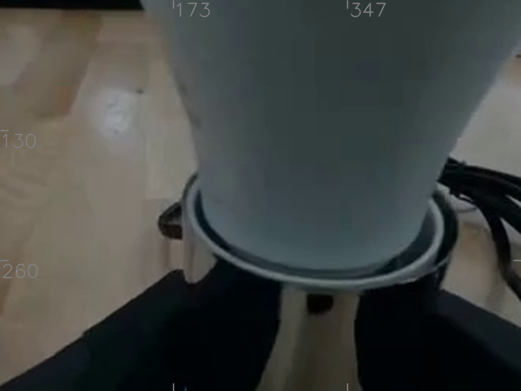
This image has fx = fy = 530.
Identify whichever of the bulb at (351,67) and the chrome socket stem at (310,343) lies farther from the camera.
the chrome socket stem
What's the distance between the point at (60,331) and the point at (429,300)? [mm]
135 millimeters
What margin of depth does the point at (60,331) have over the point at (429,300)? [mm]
93 millimeters
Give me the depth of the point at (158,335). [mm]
68 millimeters
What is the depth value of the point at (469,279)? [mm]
211 millimeters
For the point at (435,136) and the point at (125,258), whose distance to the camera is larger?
the point at (125,258)
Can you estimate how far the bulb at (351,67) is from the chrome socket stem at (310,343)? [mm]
44 millimeters
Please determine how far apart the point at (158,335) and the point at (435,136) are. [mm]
43 millimeters
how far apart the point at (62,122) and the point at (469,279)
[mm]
259 millimeters
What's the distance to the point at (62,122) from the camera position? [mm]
333 millimeters
